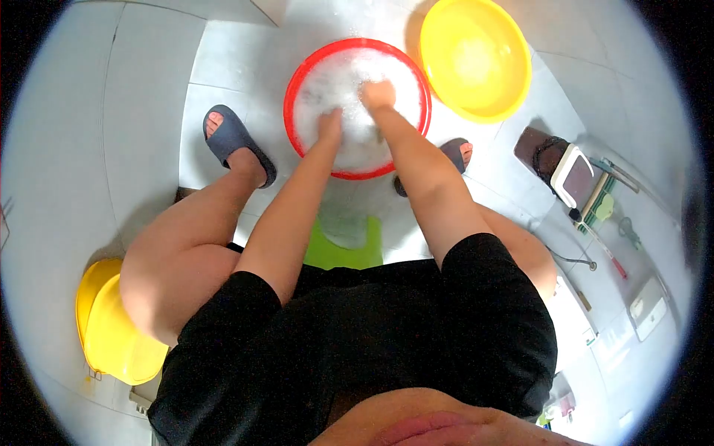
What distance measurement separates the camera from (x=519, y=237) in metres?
0.345

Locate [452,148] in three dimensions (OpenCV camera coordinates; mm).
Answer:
(336, -228, 665)

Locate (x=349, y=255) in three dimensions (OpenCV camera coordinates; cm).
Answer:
(0.1, 10.1, 62.9)

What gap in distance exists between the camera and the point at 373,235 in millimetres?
717

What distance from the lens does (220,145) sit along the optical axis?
53.6 centimetres

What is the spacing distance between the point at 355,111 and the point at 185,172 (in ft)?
1.832

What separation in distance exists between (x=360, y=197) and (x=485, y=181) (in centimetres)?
51.1

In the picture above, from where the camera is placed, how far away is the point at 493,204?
0.855 m

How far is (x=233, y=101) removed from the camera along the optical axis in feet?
1.667

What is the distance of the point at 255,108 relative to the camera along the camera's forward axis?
1.758 ft

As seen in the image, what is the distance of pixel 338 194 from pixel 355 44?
466 mm

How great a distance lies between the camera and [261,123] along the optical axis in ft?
1.863

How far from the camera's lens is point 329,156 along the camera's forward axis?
43.5cm

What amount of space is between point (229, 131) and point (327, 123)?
0.923 ft

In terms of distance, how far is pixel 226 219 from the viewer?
35.6 cm

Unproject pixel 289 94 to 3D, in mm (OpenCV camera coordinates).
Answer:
(-135, -284, 458)
